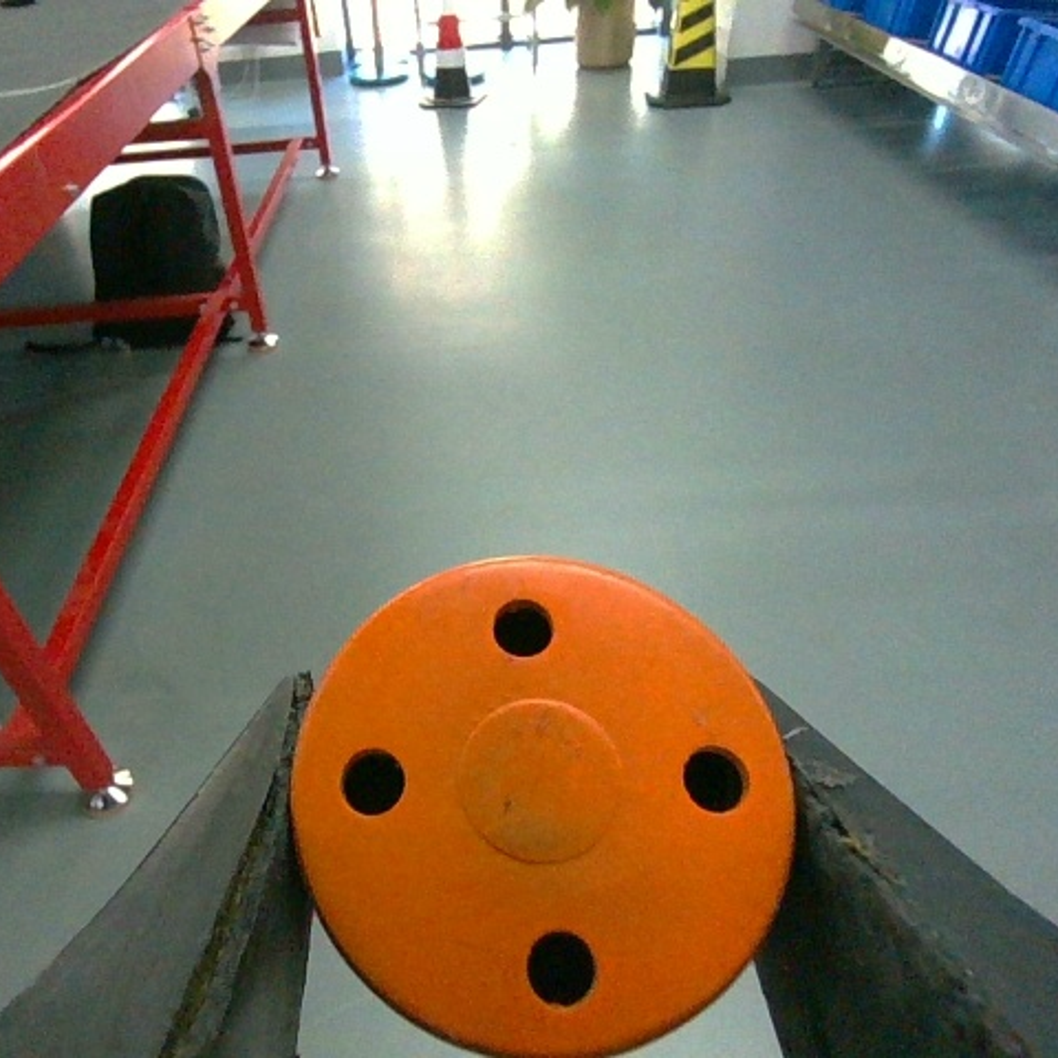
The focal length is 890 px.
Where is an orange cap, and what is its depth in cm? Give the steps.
Pixel: (541, 796)
Opposite edges: (291, 800), (791, 813)
Apparent size = sqrt((791 - 291)^2 + (813 - 800)^2) = 500 px
Real size ≈ 4.3 cm
Distance = focal length * real size / apparent size = 890 * 4.3 / 500 = 7.7 cm
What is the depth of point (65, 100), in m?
1.31
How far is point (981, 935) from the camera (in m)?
0.06
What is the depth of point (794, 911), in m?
0.08
